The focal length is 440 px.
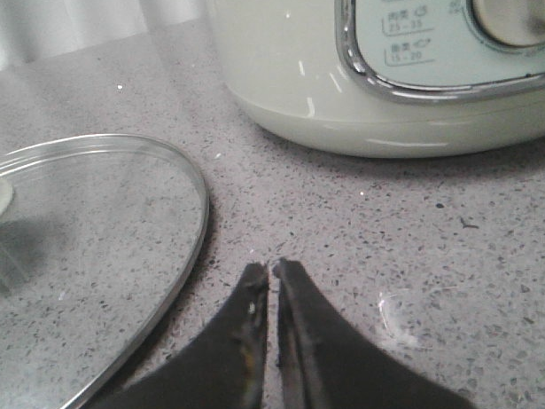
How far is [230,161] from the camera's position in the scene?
0.884 ft

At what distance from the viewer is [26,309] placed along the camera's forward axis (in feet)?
0.663

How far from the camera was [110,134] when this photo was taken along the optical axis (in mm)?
340

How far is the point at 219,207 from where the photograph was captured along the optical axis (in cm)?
23.4

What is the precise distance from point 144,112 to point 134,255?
185 mm

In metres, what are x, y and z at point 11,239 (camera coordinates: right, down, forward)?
(-0.149, 0.020, 0.251)

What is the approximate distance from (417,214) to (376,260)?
0.034 metres

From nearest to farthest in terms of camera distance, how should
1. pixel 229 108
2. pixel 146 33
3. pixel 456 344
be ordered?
pixel 456 344 < pixel 229 108 < pixel 146 33

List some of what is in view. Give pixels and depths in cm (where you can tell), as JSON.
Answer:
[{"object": "knob", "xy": [514, 16], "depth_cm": 14.6}, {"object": "glass lid", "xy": [83, 252]}]

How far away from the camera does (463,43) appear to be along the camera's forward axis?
0.155 metres

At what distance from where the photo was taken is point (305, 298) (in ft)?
0.292

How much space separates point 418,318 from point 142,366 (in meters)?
0.102

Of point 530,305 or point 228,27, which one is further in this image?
point 228,27

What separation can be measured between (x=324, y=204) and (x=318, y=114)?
1.77 inches

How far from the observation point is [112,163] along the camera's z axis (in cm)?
30.1

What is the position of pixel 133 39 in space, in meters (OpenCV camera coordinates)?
(-0.184, -0.218, 0.574)

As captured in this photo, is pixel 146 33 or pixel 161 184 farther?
pixel 146 33

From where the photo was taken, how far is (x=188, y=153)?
0.955ft
